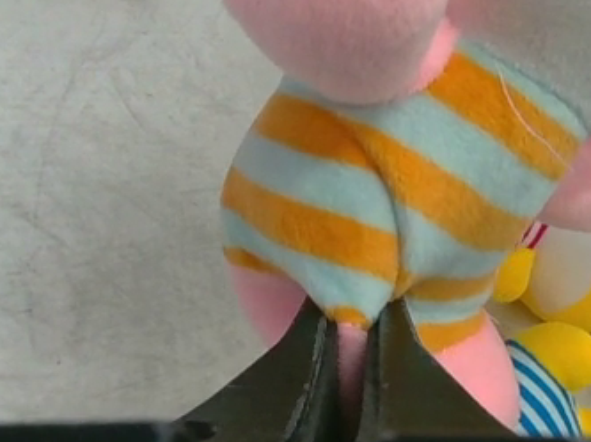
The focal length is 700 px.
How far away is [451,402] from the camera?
8.2 centimetres

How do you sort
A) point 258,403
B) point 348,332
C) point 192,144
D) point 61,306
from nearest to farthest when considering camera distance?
point 258,403 → point 348,332 → point 61,306 → point 192,144

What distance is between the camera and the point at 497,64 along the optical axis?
0.393 ft

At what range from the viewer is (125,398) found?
0.327 m

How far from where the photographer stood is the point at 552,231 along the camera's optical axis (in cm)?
40.3

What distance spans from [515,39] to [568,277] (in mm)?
312

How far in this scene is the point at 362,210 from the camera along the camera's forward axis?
121 mm

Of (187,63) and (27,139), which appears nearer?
(27,139)

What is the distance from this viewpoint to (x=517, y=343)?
0.364 m

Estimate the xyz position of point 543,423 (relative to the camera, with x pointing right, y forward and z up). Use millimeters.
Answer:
(123, 334, -101)

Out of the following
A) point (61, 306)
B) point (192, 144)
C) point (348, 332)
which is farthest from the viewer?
point (192, 144)

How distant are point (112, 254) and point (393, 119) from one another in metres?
0.254

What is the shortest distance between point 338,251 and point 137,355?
0.777ft

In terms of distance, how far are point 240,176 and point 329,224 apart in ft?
0.079

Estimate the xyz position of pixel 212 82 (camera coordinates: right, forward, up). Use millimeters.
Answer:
(-47, 411, 80)

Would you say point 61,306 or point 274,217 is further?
point 61,306

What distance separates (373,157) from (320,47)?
0.076 feet

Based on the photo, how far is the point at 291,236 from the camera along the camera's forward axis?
0.126 meters

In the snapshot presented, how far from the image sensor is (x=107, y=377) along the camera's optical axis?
32.8 centimetres

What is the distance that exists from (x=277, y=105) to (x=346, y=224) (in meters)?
0.029

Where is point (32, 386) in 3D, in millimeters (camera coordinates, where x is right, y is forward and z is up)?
(-111, 313, -70)

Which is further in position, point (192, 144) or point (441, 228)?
point (192, 144)

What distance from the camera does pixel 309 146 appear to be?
126 mm
